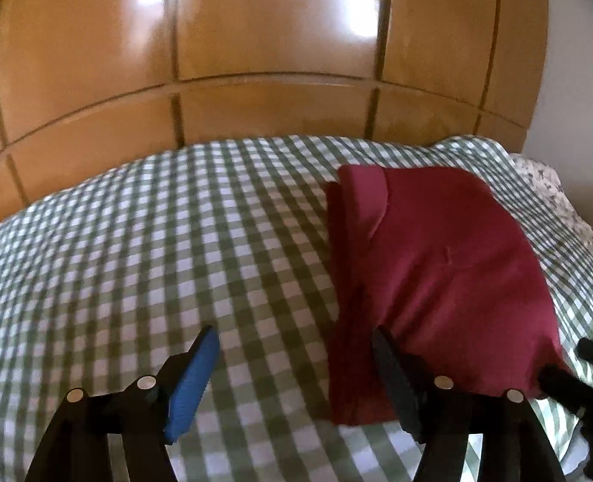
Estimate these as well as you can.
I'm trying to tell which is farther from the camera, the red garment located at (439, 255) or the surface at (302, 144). The surface at (302, 144)
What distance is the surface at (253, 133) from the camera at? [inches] 18.8 inches
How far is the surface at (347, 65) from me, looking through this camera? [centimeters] 43.5 centimeters
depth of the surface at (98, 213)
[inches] 11.9 inches
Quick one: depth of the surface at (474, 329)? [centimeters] 12.5 centimeters
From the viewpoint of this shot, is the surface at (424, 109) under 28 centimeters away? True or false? False
